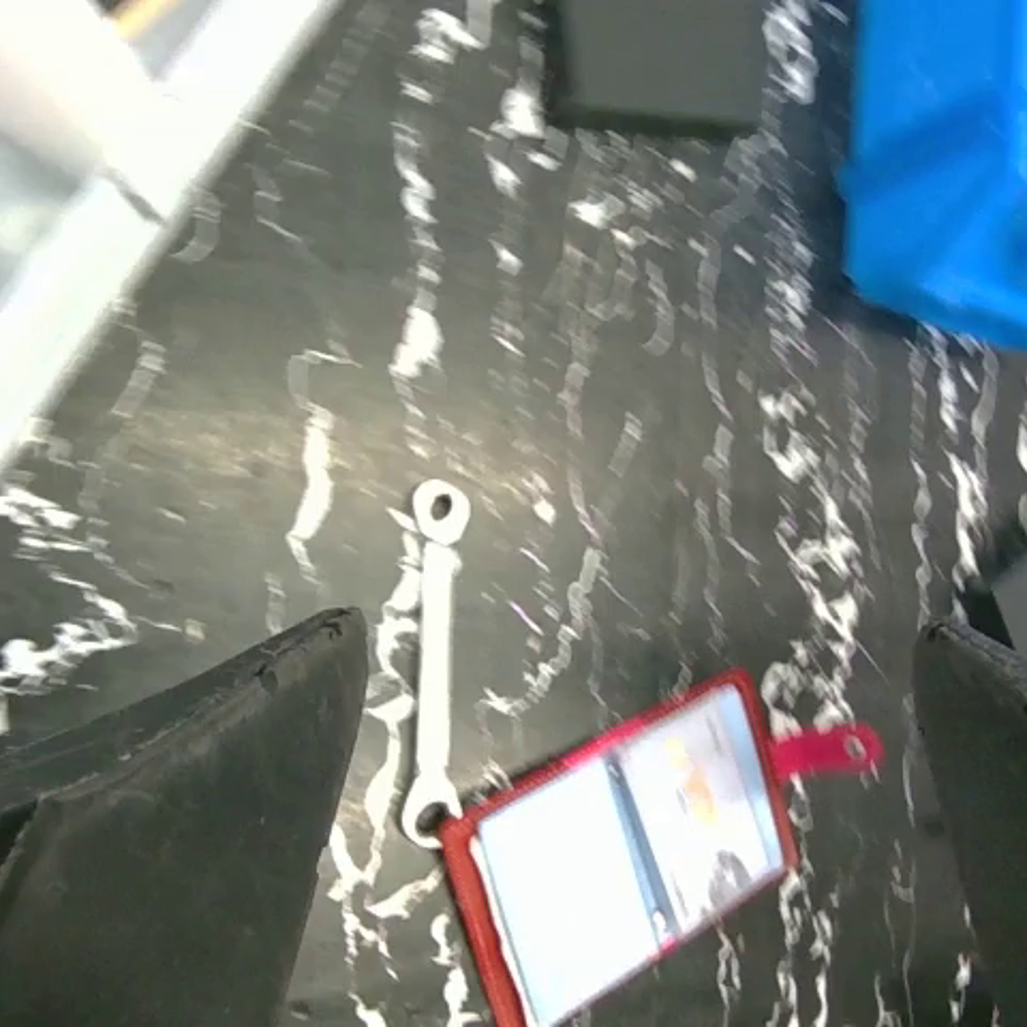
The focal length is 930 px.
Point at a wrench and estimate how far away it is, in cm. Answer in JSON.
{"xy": [443, 512], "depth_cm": 36.5}
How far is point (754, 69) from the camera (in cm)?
41.9
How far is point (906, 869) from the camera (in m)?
0.495
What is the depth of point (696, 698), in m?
0.419
